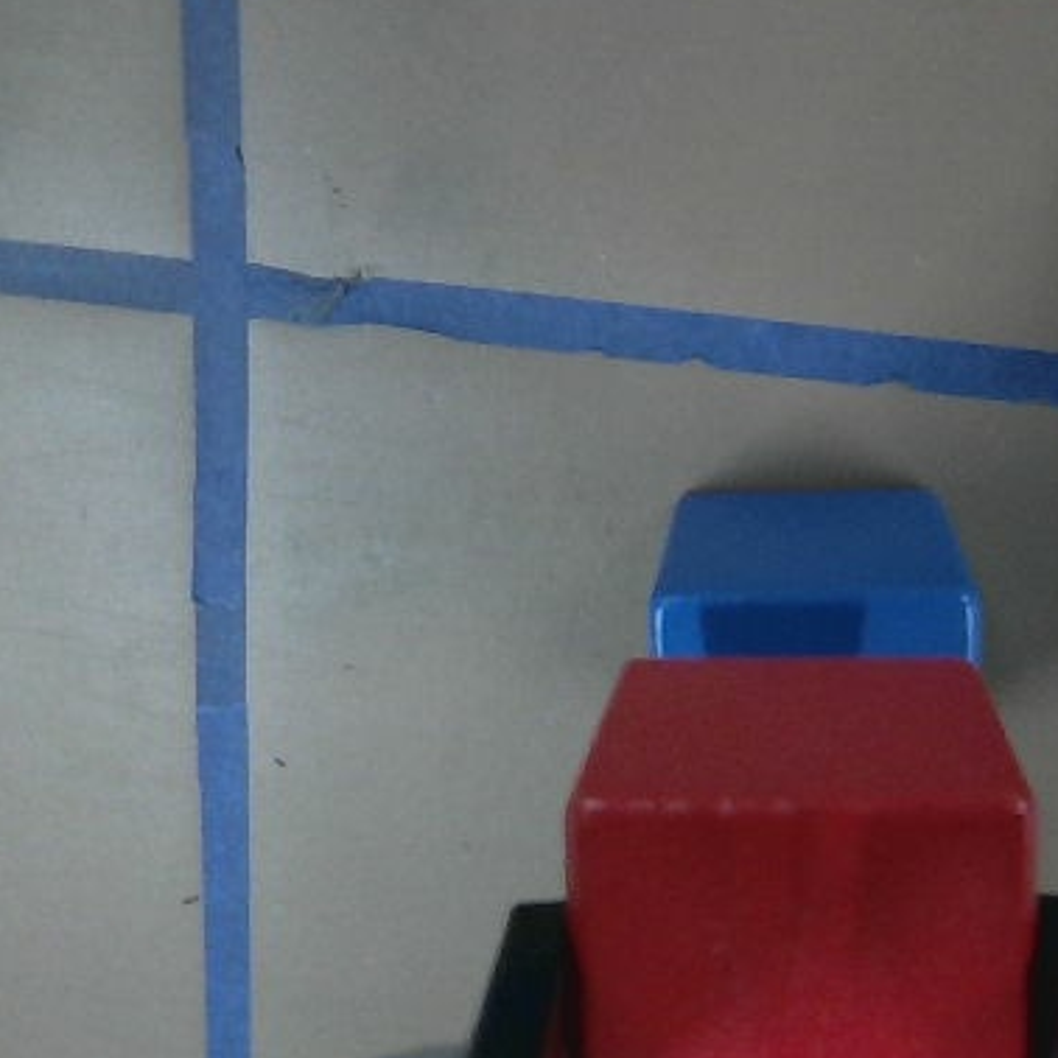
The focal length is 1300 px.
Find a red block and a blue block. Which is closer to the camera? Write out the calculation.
Red block: pixel (799, 897), depth ≈ 14.2 cm
Blue block: pixel (813, 580), depth ≈ 20.0 cm
Depths: 14.2 < 20.0
Answer: red block
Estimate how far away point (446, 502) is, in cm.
24.5
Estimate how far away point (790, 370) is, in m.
0.233
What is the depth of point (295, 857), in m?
0.272
